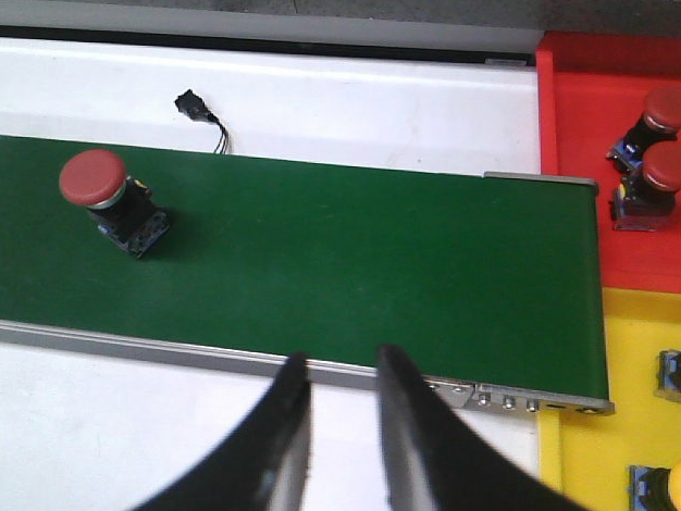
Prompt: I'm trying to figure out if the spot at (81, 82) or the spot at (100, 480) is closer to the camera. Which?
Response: the spot at (100, 480)

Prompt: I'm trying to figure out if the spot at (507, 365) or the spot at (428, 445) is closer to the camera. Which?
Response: the spot at (428, 445)

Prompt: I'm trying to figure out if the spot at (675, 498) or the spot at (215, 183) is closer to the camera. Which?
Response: the spot at (675, 498)

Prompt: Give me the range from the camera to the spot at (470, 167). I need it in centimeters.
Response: 45.8 centimeters

